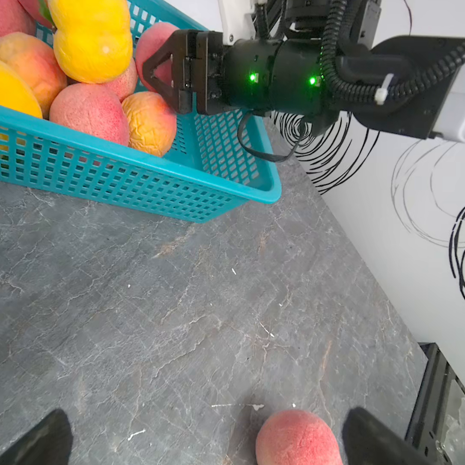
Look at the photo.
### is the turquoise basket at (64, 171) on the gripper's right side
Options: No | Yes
No

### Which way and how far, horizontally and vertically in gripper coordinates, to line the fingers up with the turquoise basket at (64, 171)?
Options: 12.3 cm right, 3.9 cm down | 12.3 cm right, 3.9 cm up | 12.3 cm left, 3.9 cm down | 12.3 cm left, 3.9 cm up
12.3 cm left, 3.9 cm up

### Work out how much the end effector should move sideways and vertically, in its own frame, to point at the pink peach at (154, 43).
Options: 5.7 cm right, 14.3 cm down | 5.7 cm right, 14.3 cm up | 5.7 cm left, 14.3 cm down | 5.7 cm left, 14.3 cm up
5.7 cm left, 14.3 cm up

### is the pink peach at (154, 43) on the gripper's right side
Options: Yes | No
No

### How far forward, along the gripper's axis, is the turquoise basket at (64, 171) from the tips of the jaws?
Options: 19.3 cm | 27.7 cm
19.3 cm

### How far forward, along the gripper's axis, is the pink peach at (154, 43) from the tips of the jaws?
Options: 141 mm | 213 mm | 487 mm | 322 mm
322 mm

